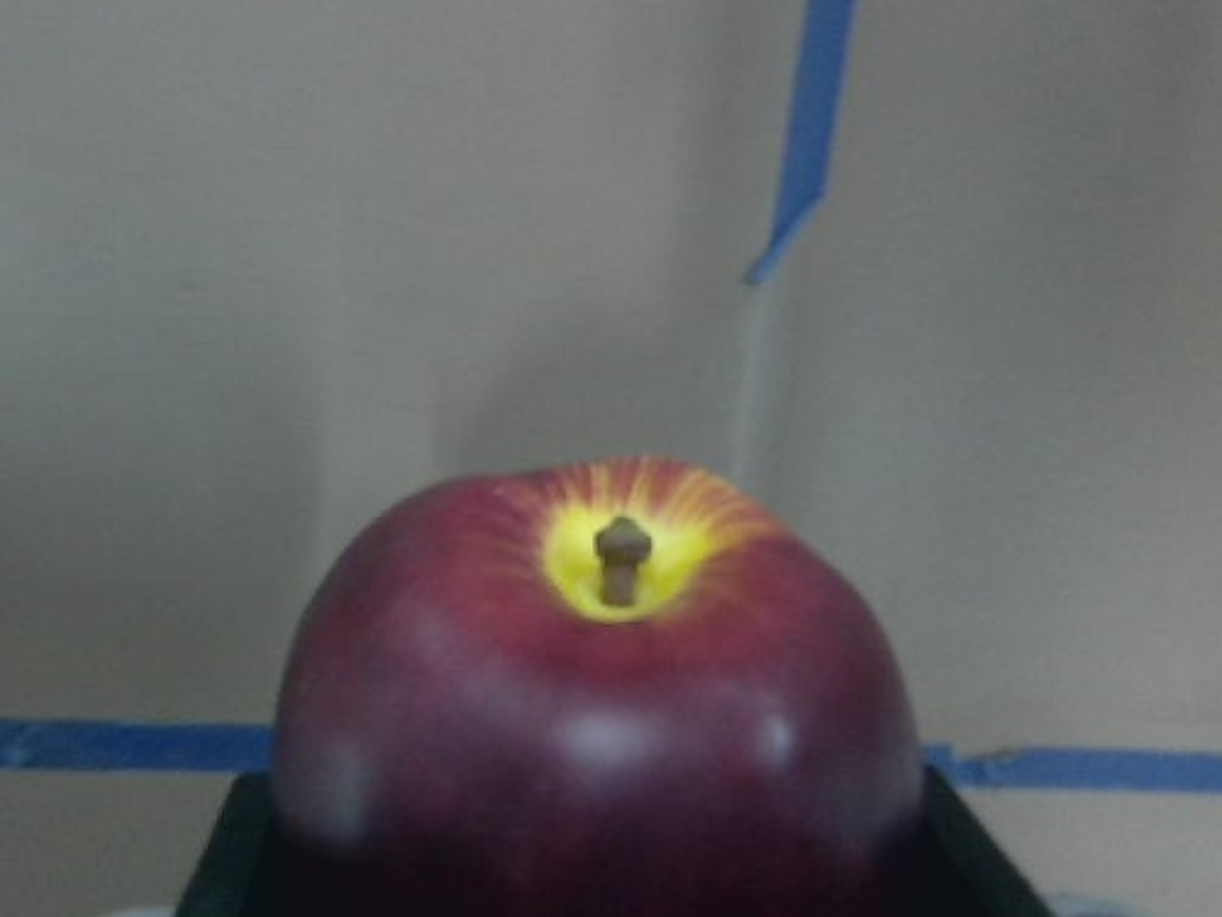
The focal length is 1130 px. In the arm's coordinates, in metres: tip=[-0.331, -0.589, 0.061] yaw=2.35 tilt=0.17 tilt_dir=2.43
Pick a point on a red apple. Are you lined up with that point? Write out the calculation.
Red apple: at (598, 735)
Where the gripper would land: (582, 810)
Gap right in the picture: about -0.006 m
Gap up in the picture: about 0.024 m
Picture right, in the arm's axes = (cos(yaw), sin(yaw)) = (cos(2.35), sin(2.35)) = (-0.703, 0.711)
Picture up, in the arm's axes = (-sin(yaw), cos(yaw)) = (-0.711, -0.703)
Move = gap right * picture right + gap up * picture up = -0.006 * (-0.703, 0.711) + 0.024 * (-0.711, -0.703) = (-0.013, -0.021) m
Goal = tip + move = (-0.331, -0.589) + (-0.013, -0.021) = (-0.344, -0.610) m
Distance to move = sqrt((-0.013)^2 + (-0.021)^2) = 0.025 m
Lined up (within 0.02 m)? 0.025 >= 0.02, so no
